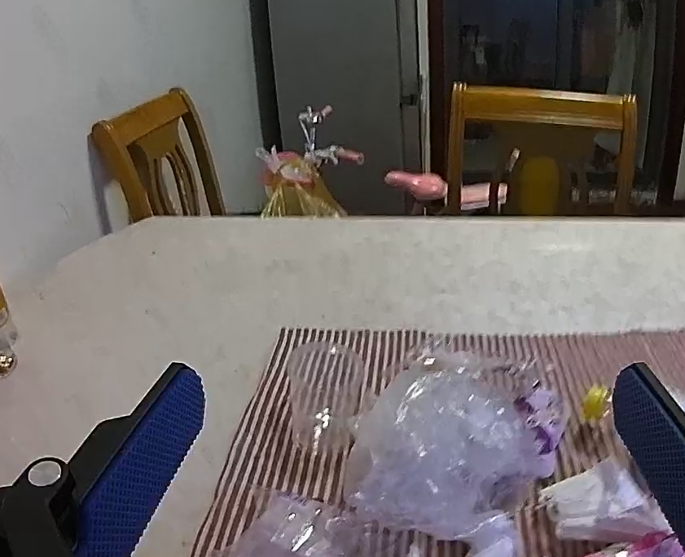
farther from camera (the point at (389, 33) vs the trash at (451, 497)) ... the point at (389, 33)
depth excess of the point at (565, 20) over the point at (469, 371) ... 5.9 feet
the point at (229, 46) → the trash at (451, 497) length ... 5.6 feet
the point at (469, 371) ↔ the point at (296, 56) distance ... 5.4 feet
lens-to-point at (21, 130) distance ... 2.4 feet
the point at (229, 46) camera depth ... 5.4 feet
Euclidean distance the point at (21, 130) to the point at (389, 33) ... 4.6 feet
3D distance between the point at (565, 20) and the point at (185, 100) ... 7.2 feet
